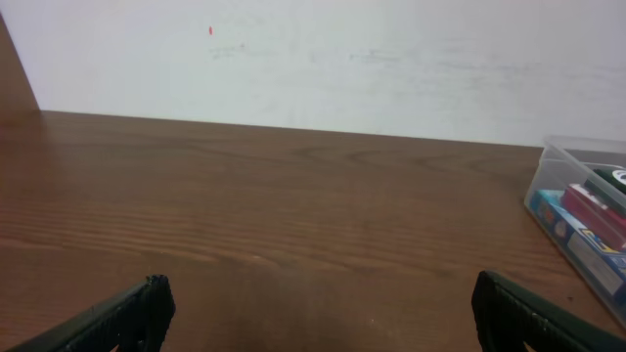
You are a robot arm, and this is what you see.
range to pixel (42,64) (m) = 0.587
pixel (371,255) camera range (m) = 0.346
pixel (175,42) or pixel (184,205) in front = pixel (184,205)
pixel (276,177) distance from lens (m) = 0.471
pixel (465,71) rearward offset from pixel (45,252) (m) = 0.229
